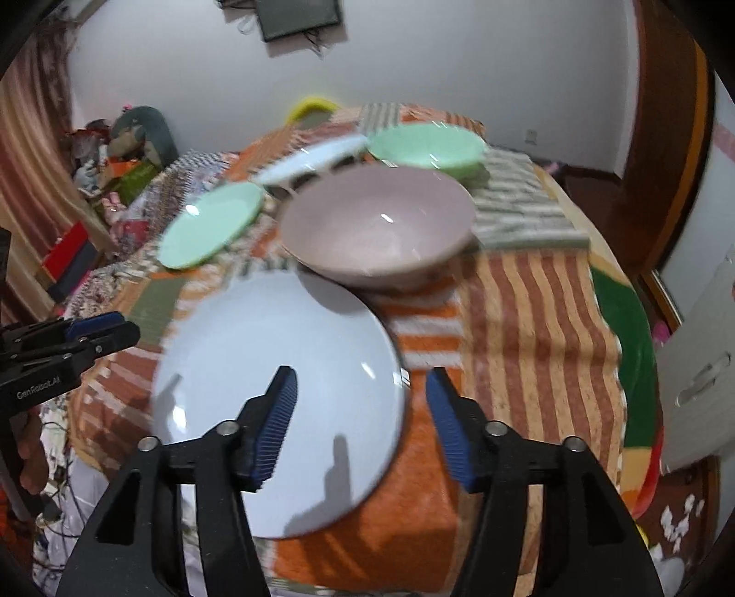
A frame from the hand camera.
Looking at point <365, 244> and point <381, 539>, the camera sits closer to point <381, 539>.
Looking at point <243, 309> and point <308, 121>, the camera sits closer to point <243, 309>.
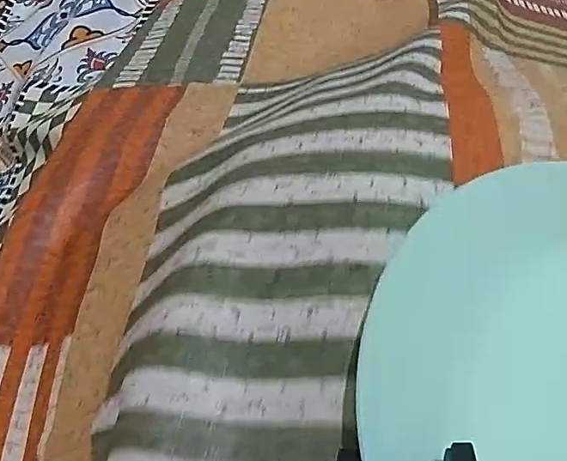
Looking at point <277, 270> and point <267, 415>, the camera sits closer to point <267, 415>.
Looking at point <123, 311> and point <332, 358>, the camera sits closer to point <332, 358>.
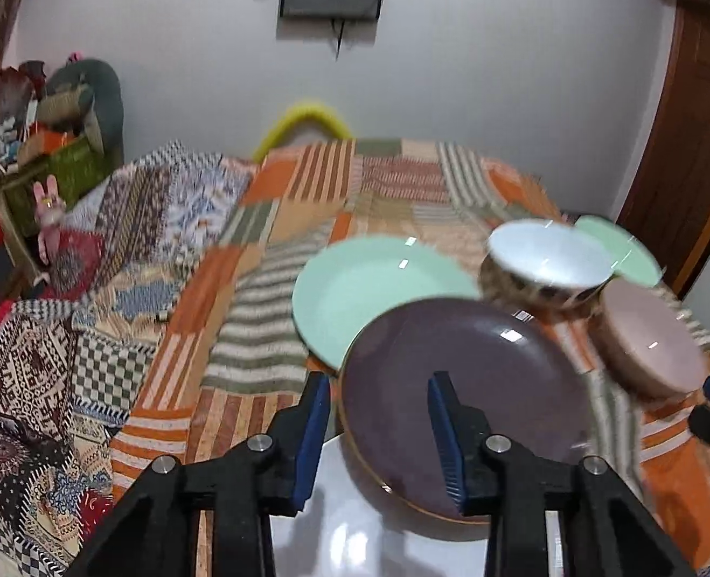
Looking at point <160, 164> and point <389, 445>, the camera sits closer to point <389, 445>.
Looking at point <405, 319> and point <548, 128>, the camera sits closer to point <405, 319>.
